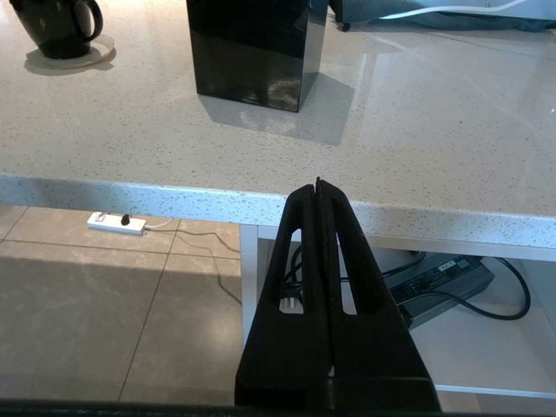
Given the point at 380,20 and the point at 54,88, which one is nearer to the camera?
the point at 54,88

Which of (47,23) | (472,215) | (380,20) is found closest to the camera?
(472,215)

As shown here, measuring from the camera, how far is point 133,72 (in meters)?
0.479

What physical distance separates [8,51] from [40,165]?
27.1cm

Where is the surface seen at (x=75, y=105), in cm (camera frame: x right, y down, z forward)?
(-22.5, -11.5, 42.0)

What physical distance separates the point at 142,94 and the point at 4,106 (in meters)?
0.144

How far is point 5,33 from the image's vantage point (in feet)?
1.786

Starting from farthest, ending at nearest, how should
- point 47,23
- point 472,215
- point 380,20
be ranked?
1. point 380,20
2. point 47,23
3. point 472,215

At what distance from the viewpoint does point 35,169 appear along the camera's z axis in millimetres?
346

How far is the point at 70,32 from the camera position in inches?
19.21

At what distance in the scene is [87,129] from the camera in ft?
1.277

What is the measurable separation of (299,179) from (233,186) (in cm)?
6.1

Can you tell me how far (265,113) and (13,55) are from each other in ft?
1.169

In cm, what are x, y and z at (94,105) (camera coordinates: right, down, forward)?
(-20.4, -11.5, 42.2)

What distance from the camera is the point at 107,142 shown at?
375 mm

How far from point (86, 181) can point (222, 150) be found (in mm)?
127

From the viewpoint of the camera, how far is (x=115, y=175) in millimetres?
343

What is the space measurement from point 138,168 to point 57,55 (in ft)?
0.892

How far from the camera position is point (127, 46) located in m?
0.533

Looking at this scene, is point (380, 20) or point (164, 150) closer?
point (164, 150)

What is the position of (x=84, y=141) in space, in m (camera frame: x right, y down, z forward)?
(-0.191, -0.066, 0.374)

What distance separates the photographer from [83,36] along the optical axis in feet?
1.636
